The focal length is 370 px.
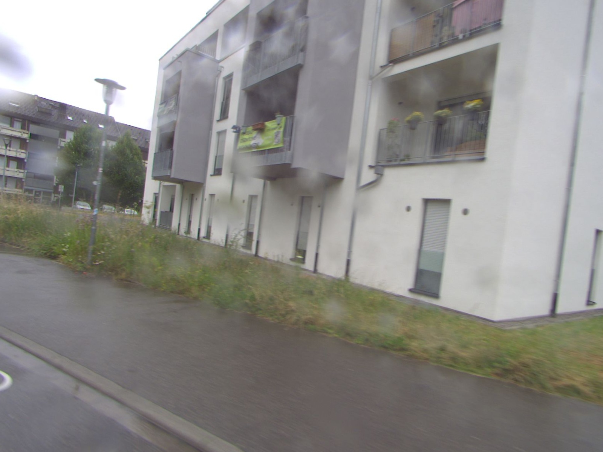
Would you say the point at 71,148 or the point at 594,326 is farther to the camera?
the point at 71,148

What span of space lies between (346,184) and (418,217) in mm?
3030

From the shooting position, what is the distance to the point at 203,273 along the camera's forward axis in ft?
26.8

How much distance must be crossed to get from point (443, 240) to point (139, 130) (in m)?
72.2

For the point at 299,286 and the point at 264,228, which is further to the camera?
the point at 264,228

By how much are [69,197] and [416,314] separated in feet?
200

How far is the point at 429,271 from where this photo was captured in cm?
943

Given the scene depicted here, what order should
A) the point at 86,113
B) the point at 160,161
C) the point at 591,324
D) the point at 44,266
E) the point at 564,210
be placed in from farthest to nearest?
the point at 86,113 > the point at 160,161 > the point at 564,210 > the point at 591,324 > the point at 44,266

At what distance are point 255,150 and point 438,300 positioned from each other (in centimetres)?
767

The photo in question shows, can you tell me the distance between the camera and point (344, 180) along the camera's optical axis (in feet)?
39.9

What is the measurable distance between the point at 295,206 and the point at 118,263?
23.1 ft

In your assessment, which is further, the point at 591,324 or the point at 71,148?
the point at 71,148

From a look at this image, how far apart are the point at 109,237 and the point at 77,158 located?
5167cm

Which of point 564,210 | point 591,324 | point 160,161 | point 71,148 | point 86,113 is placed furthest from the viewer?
point 86,113

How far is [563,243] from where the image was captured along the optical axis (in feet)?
31.8

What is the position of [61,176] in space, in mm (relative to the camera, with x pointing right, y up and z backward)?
(-33280, 6632, -53147)

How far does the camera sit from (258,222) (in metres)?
16.4

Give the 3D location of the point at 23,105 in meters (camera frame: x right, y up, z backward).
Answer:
(-41.36, 17.29, -57.38)

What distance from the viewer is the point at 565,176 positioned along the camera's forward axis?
964cm

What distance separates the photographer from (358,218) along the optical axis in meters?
11.5

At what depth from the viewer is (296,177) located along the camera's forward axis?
1429 cm

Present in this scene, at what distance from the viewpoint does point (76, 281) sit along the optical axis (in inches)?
313

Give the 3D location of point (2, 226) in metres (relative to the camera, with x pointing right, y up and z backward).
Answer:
(-8.70, -0.02, -11.15)
